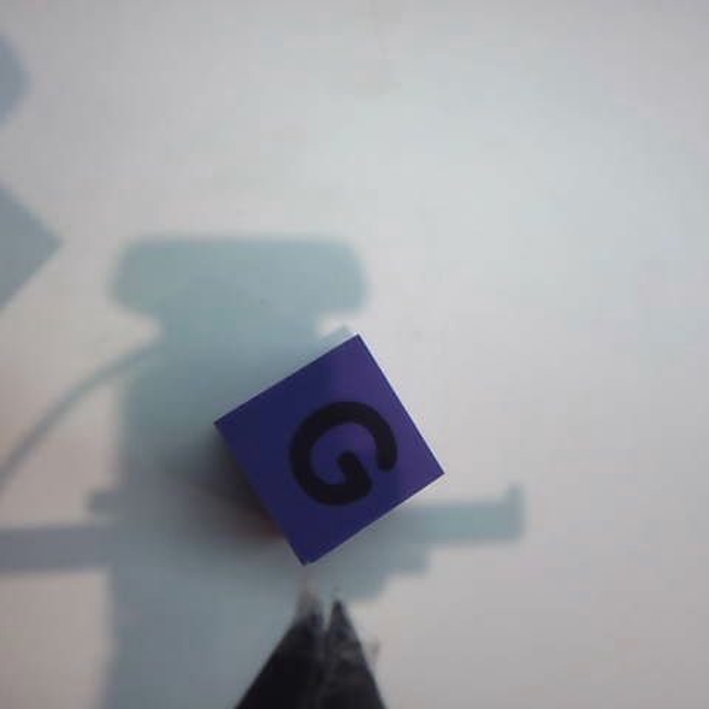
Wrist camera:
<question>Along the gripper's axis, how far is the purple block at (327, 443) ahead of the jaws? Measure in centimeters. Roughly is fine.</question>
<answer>9</answer>
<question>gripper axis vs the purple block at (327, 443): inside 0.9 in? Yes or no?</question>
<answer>No</answer>
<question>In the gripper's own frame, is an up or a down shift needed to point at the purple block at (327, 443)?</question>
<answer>down</answer>
